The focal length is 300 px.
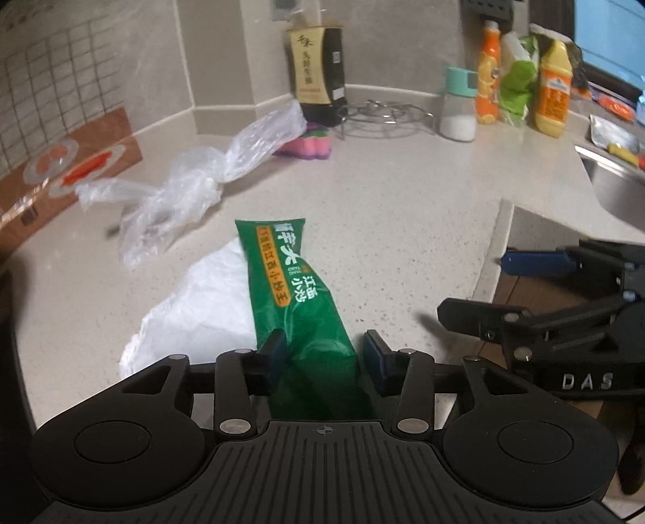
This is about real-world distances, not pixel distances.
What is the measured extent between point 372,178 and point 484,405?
0.298m

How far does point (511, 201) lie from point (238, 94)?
1.480 feet

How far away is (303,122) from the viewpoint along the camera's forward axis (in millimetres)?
319

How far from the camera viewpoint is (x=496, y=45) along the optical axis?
39.9 centimetres

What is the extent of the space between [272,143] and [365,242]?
0.503 ft

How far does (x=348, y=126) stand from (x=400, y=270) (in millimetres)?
352

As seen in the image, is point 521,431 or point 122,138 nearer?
point 521,431

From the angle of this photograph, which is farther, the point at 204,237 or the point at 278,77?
the point at 278,77

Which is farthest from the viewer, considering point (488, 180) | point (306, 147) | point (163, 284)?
point (306, 147)

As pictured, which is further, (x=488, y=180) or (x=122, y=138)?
(x=122, y=138)

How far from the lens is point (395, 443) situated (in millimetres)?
55

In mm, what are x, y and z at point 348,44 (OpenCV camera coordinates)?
(47, -424, 466)

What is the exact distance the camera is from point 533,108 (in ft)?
1.591

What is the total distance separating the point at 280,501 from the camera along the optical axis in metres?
0.040

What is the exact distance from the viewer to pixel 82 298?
0.216 m

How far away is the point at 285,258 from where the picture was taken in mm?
193

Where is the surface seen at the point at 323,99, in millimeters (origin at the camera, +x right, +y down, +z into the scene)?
(0, -275, 448)

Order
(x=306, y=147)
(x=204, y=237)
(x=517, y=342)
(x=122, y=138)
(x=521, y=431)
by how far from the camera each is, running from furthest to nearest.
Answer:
(x=122, y=138), (x=306, y=147), (x=204, y=237), (x=517, y=342), (x=521, y=431)

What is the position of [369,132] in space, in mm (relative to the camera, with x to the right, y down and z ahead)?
(75, -215, 451)

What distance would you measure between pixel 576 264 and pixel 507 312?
0.285 ft

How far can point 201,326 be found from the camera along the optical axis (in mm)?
179

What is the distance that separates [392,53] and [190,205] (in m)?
0.445

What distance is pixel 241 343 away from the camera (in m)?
0.176
